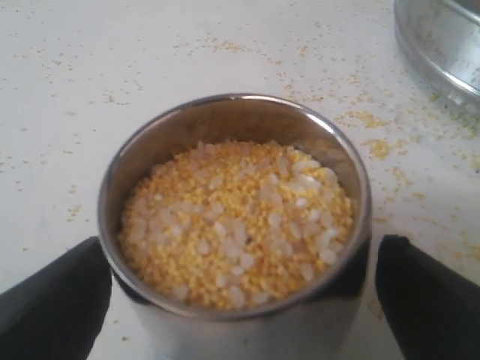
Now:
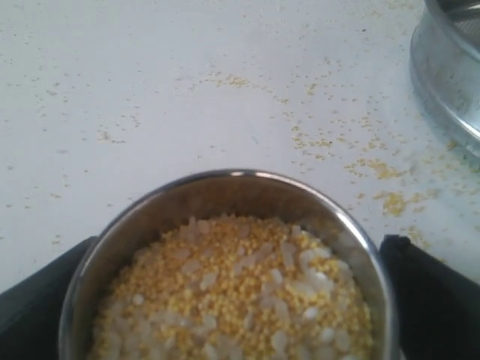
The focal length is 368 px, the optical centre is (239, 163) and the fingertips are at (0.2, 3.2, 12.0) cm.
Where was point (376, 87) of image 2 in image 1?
[363, 47]
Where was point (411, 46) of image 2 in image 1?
[395, 7]
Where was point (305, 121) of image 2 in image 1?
[297, 80]
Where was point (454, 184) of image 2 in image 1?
[435, 131]
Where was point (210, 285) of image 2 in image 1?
[217, 185]
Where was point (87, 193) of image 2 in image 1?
[97, 148]
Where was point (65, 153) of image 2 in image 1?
[73, 115]
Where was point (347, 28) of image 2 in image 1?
out of view
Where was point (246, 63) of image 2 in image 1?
[240, 29]
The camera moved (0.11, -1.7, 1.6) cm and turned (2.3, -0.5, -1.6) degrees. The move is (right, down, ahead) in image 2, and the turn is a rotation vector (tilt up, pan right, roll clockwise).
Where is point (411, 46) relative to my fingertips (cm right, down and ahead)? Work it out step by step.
Same point in image 1: (395, 7)
Lens distortion: small
With the camera's turn undone = (395, 7) rotated by (-2.3, 0.5, 1.6) degrees = (400, 28)
Parallax in y = 28 − 46 = -18 px
Pixels from centre = 28 − 163 = -135 px
Depth = (focal length × move down − pixels from centre × move ahead) / parallax = (368 × (-1.7) − (-135) × 1.6) / (-18) = (-625.6 − (-216)) / (-18) = -409.6 / (-18) = 22.8 cm
Right of the camera ≈ 10.5 cm
Down from the camera ≈ -7.1 cm
From the fingertips = (right, down, depth) − fingertips = (10.5, -7.1, 22.8) − (0.2, 3.2, 12.0) = (10.3, -10.3, 10.8) cm
Between the fingers? no
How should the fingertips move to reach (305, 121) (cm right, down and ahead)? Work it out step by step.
Same point in image 1: (297, 80)
Lens distortion: small
With the camera's turn undone = (297, 80) rotated by (-2.3, 0.5, 1.6) degrees = (302, 97)
Parallax in y = 97 − 121 = -24 px
Pixels from centre = 97 − 163 = -66 px
Depth = (focal length × move down − pixels from centre × move ahead) / parallax = (368 × (-1.7) − (-66) × 1.6) / (-24) = (-625.6 − (-105.6)) / (-24) = -520 / (-24) = 21.7 cm
Right of the camera = (x − centre x) × depth / focal length = (305 − 239) × 21.7 / 368 = 3.9 cm
Down from the camera = (y − centre y) × depth / focal length = (121 − 163) × 21.7 / 368 = -2.5 cm
From the fingertips = (right, down, depth) − fingertips = (3.9, -2.5, 21.7) − (0.2, 3.2, 12.0) = (3.7, -5.7, 9.7) cm
Between the fingers? no
